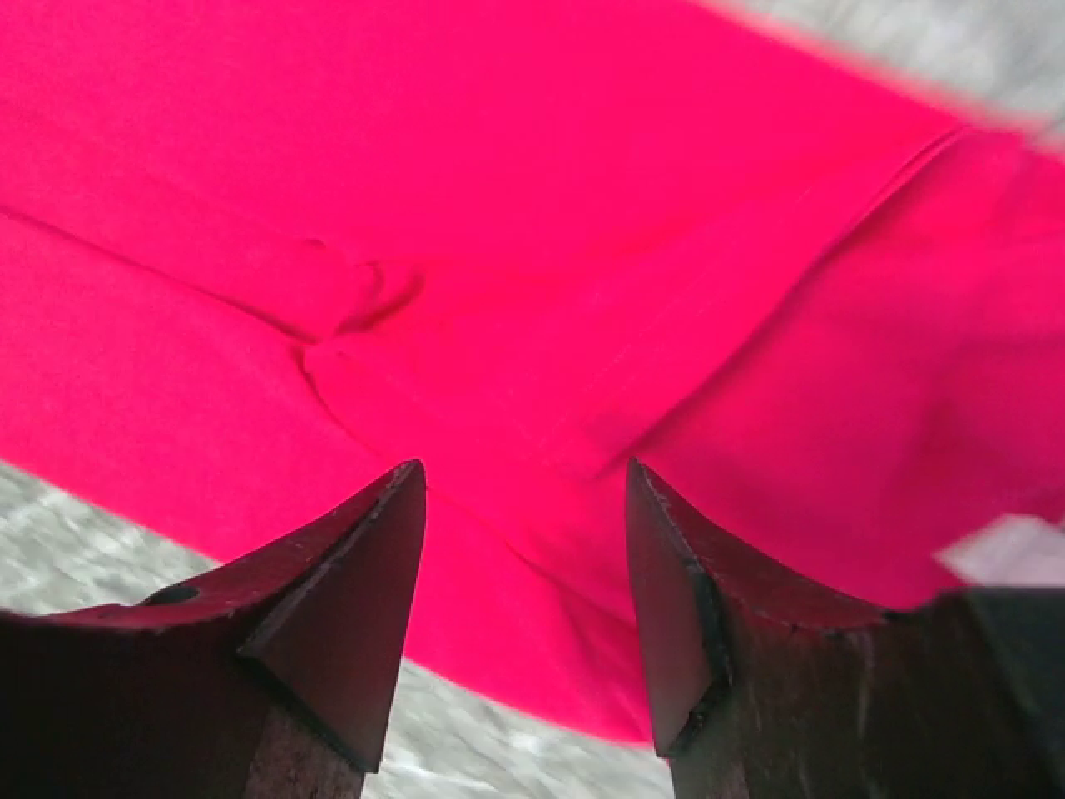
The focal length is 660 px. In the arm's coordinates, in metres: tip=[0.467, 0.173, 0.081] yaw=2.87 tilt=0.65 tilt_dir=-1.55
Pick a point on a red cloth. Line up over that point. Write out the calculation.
Red cloth: pixel (523, 248)
Going straight down, the gripper lands at: (573, 403)
Offset right in the image ~ -0.016 m
Offset up in the image ~ 0.049 m
Image right, in the arm's axes = (cos(yaw), sin(yaw)) = (cos(2.87), sin(2.87)) = (-0.963, 0.268)
Image up, in the arm's axes = (-sin(yaw), cos(yaw)) = (-0.268, -0.963)
Move = offset right * image right + offset up * image up = -0.016 * (-0.963, 0.268) + 0.049 * (-0.268, -0.963) = (0.002, -0.051) m
Target = tip + move = (0.467, 0.173) + (0.002, -0.051) = (0.469, 0.122) m
Distance to move = sqrt(0.002**2 + (-0.051)**2) = 0.051 m
Lined up already (within 0.02 m)? 0.051 >= 0.02, so no
